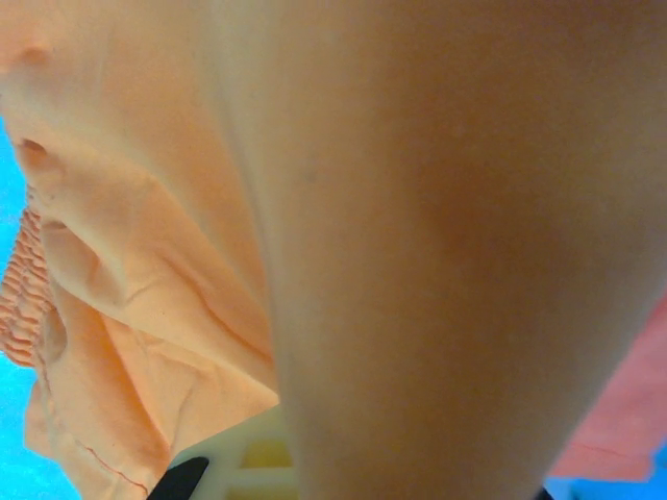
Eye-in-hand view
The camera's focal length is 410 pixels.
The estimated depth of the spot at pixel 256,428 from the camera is 0.073 metres.
